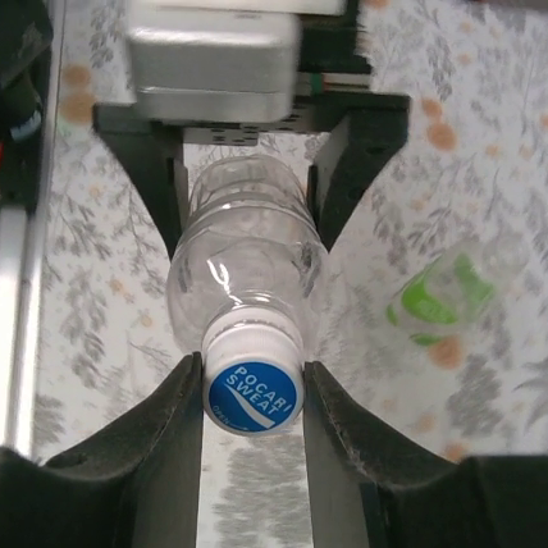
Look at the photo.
Q1. Knock the white bottle cap @ 254,378 into the green-tinted bottle @ 439,295: which way does the green-tinted bottle @ 439,295 go on camera, right or left?
A1. right

Q2. Would moving the gripper rightward in the image take it from the white bottle cap @ 254,378 toward the green-tinted bottle @ 439,295?
A2. yes

Q3. If the camera were focused on the green-tinted bottle @ 439,295, would switching to the white bottle cap @ 254,378 mean focusing farther away?
A3. no

Q4. If the camera may only move in a straight line, which of the green-tinted bottle @ 439,295 or the white bottle cap @ 254,378 is the shorter trip to bump?
A4. the white bottle cap

